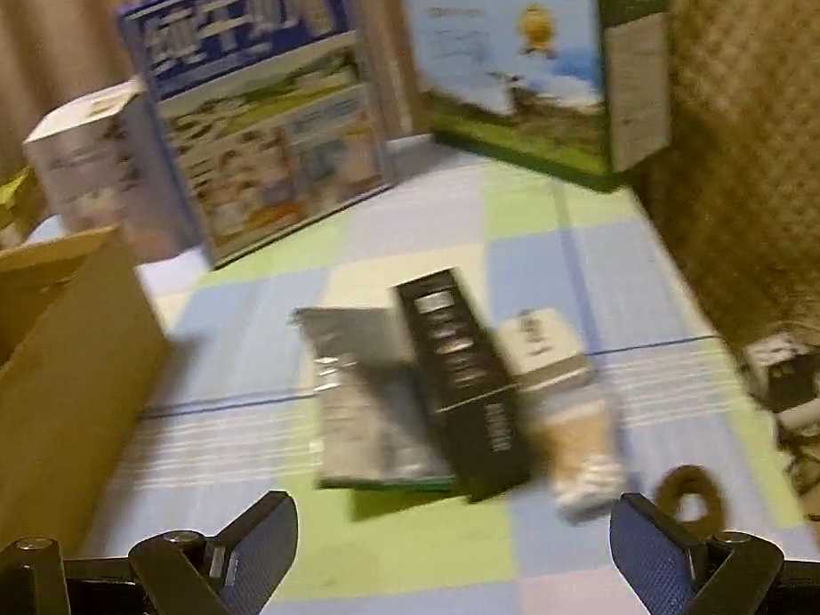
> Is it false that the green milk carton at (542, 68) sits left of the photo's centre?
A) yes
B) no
A
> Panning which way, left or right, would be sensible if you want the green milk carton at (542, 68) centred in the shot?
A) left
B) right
B
